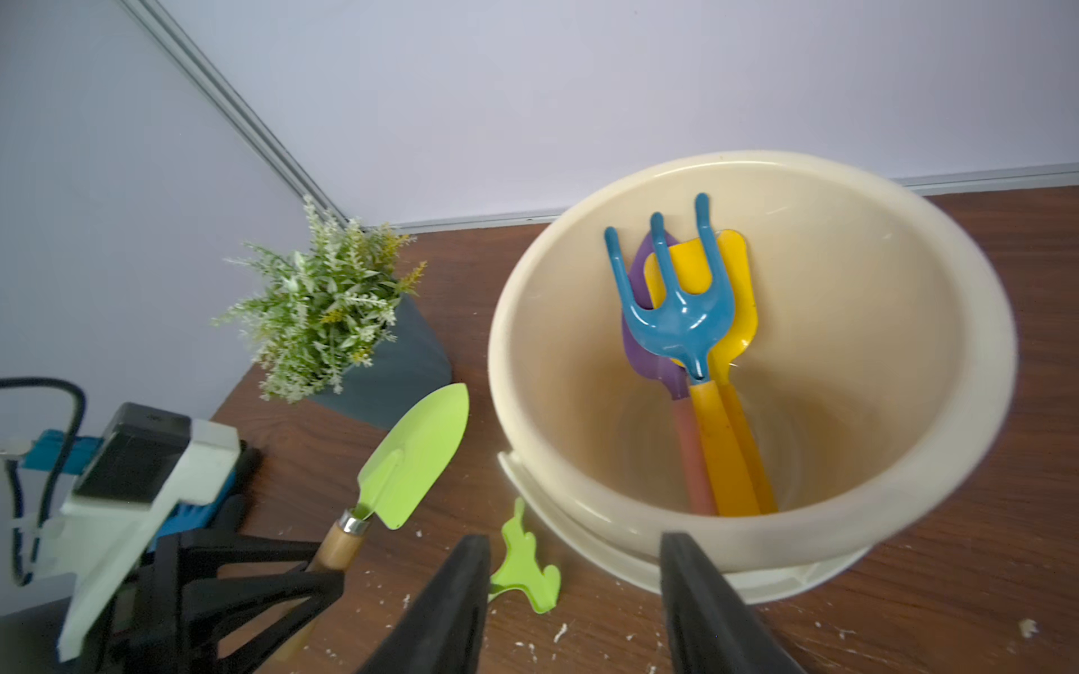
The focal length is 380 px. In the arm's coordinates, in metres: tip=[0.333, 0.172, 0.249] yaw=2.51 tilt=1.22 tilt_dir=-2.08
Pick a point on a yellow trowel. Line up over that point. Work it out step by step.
Yellow trowel: at (736, 292)
Going straight down, the gripper lands at: (659, 650)
Gap right in the picture: about 0.088 m
Gap up in the picture: about 0.151 m
Picture right, in the arm's axes = (cos(yaw), sin(yaw)) = (cos(2.51), sin(2.51)) = (-0.807, 0.590)
Picture up, in the arm's axes = (-sin(yaw), cos(yaw)) = (-0.590, -0.807)
Move = gap right * picture right + gap up * picture up = 0.088 * (-0.807, 0.590) + 0.151 * (-0.590, -0.807) = (-0.160, -0.070) m
Goal = tip + move = (0.333, 0.172) + (-0.160, -0.070) = (0.173, 0.102) m
Length of the move = sqrt((-0.160)^2 + (-0.070)^2) = 0.175 m
Already lined up (within 0.02 m)? 0.175 >= 0.02, so no
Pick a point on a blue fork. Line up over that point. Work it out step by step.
Blue fork: at (671, 315)
Going straight down, the gripper lands at: (659, 650)
Gap right in the picture: about 0.046 m
Gap up in the picture: about 0.133 m
Picture right, in the arm's axes = (cos(yaw), sin(yaw)) = (cos(2.51), sin(2.51)) = (-0.807, 0.590)
Picture up, in the arm's axes = (-sin(yaw), cos(yaw)) = (-0.590, -0.807)
Move = gap right * picture right + gap up * picture up = 0.046 * (-0.807, 0.590) + 0.133 * (-0.590, -0.807) = (-0.116, -0.080) m
Goal = tip + move = (0.333, 0.172) + (-0.116, -0.080) = (0.217, 0.092) m
Length of the move = sqrt((-0.116)^2 + (-0.080)^2) = 0.141 m
Already lined up (within 0.02 m)? 0.141 >= 0.02, so no
